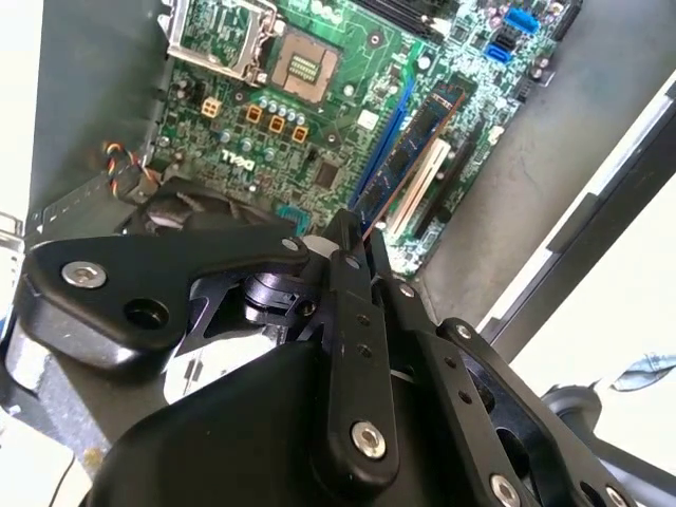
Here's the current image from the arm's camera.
- front-most of pixel (43, 387), pixel (413, 96): pixel (43, 387)
- pixel (426, 330) vs pixel (612, 416) farther: pixel (612, 416)
- estimated depth of pixel (139, 293): 72 millimetres
- camera depth of pixel (378, 51): 296 millimetres
- camera-to-pixel (363, 434) distance: 64 millimetres
- dist pixel (612, 416) to pixel (139, 293): 881 millimetres
- 3D distance between pixel (363, 434) and pixel (378, 51): 289 millimetres
